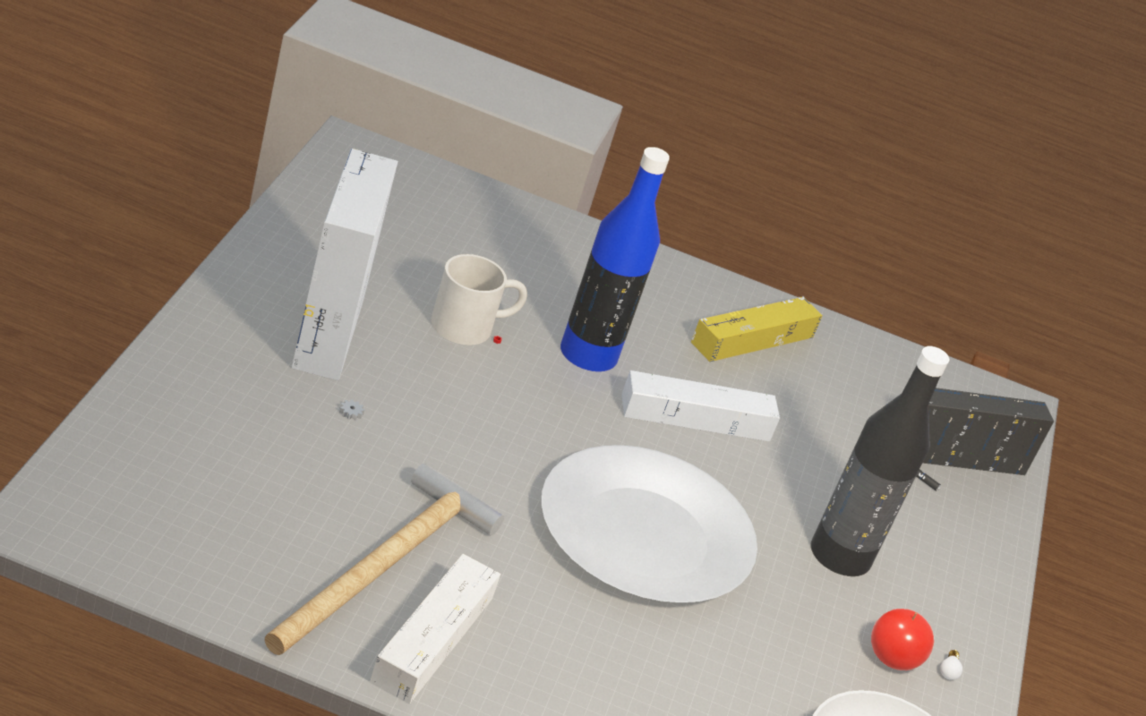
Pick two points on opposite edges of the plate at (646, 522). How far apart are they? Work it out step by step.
Real size: about 25.2 cm
Endpoints: (543, 488), (755, 559)
Apparent size = sqrt((755 - 543)^2 + (559 - 488)^2) = 224 px
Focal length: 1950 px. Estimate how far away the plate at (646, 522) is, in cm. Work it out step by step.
Distance = focal length * real size / apparent size = 1950 * 25.2 / 224 = 219.4 cm
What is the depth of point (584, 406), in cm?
237.4
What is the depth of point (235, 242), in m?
2.449
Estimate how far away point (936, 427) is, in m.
2.428
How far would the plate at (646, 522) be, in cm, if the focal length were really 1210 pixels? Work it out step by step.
Distance = focal length * real size / apparent size = 1210 * 25.2 / 224 = 136.1 cm
